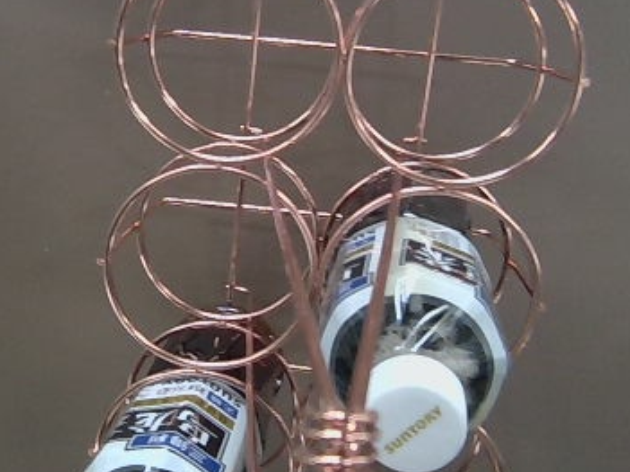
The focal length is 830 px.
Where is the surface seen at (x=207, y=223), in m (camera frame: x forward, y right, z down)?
(0.457, -0.059, -0.007)

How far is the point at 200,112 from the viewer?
44.5 centimetres

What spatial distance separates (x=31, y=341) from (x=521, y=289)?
0.906 feet

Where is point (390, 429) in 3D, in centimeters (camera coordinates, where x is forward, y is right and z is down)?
(26.0, 2.3, 5.9)

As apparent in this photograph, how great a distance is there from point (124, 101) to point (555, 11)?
0.230 m

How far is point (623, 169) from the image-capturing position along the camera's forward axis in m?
0.454

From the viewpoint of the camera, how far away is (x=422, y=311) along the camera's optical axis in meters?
0.280

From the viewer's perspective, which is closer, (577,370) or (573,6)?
(573,6)

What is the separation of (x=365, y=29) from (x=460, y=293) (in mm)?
198

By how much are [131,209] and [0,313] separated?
99mm

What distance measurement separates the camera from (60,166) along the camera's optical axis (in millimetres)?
449

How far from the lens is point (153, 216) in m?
0.456

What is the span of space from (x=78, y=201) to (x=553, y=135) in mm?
257

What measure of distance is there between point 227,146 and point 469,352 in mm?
214

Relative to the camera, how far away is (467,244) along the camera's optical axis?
1.070 ft

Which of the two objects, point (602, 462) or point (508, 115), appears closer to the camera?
point (508, 115)

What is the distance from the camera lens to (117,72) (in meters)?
0.440

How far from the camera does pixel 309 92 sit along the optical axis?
17.47 inches

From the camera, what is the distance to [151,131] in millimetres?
441

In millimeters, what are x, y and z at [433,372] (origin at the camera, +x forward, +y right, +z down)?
(259, 36, 41)
